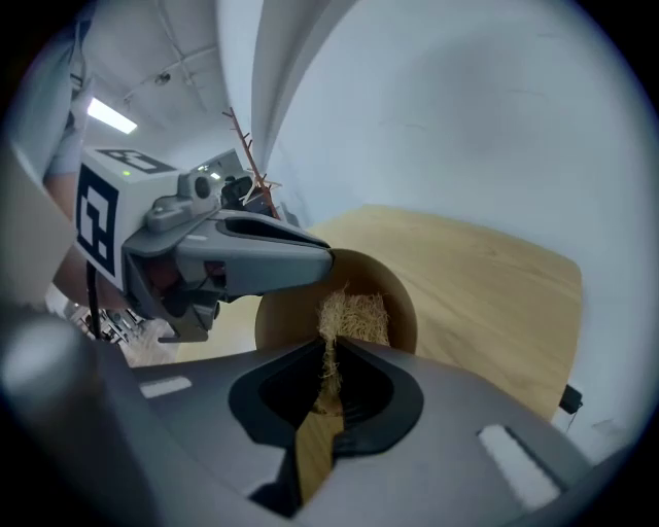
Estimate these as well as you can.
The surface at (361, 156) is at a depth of 0.43 m.
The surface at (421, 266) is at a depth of 0.21 m.
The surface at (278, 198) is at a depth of 2.22 m.
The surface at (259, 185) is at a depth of 1.12 m.
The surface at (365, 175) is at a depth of 0.47 m.
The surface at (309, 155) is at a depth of 0.72 m.
